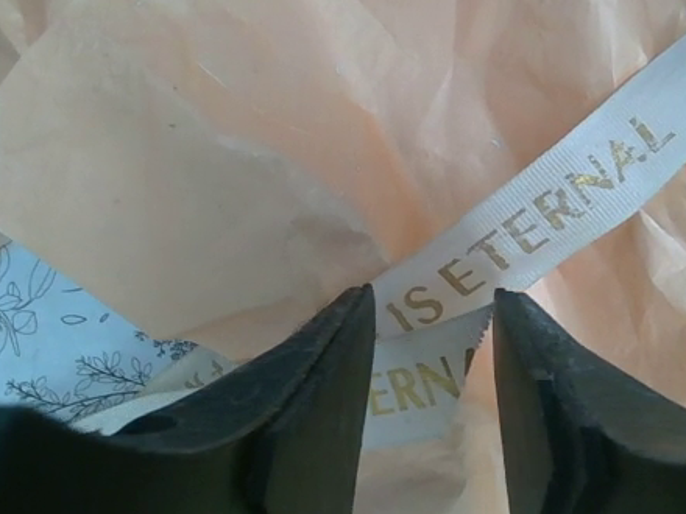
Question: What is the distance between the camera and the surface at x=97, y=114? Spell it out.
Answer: seventeen centimetres

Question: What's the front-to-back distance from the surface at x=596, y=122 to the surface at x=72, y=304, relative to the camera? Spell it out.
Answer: eleven centimetres

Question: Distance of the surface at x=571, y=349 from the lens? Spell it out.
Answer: ten centimetres

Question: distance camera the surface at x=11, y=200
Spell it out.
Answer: eighteen centimetres

